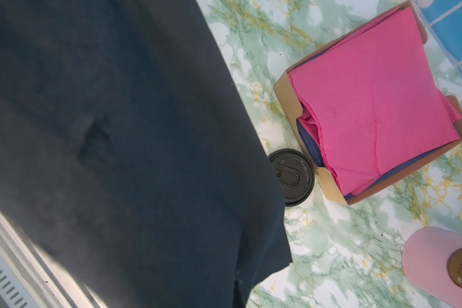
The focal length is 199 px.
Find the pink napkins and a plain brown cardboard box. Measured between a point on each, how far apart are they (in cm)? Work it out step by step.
Pink napkins: at (367, 101), depth ≈ 29.4 cm
Plain brown cardboard box: at (333, 190), depth ≈ 31.6 cm
Gap in the image plane ≈ 12.8 cm
Depth gap = 31.6 - 29.4 = 2.2 cm
Distance = √(gap in the image plane² + depth gap²) = √(12.8² + 2.2²) = 13.0 cm
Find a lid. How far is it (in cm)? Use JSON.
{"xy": [293, 177], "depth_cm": 32.2}
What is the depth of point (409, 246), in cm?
34.5
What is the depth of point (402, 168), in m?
0.31
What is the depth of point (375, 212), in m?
0.35
